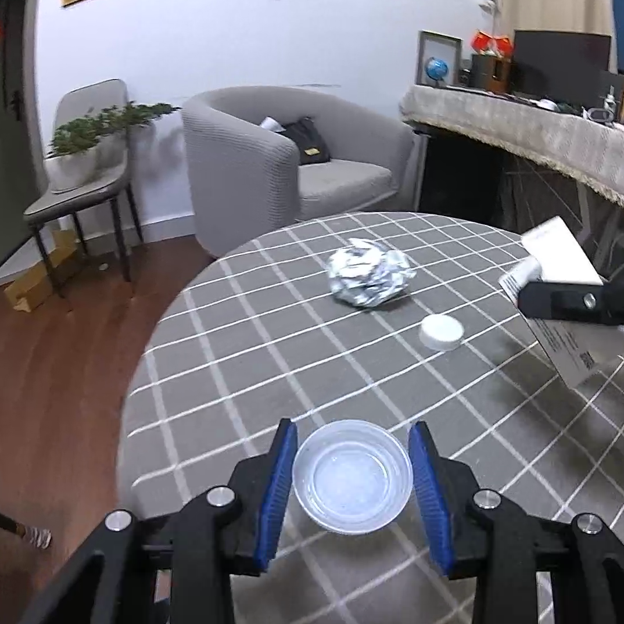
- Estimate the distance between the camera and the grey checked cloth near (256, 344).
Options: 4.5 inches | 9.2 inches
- 9.2 inches
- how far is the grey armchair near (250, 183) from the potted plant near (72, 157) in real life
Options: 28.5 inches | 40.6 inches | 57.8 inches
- 28.5 inches
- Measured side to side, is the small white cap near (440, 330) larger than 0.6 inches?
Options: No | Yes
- Yes
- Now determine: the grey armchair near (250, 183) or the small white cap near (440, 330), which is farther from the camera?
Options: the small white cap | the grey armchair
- the grey armchair
